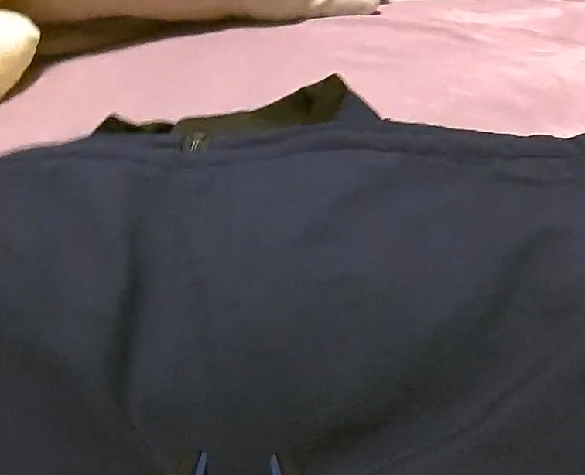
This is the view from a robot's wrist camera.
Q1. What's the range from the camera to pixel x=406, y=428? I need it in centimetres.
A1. 14.0 cm

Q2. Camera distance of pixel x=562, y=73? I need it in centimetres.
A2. 48.3 cm

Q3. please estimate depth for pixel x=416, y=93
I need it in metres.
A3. 0.458 m

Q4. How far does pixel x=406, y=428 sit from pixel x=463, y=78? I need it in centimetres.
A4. 40.9 cm

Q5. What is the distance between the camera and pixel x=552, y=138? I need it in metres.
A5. 0.311 m

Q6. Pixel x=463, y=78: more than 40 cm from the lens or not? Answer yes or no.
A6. yes

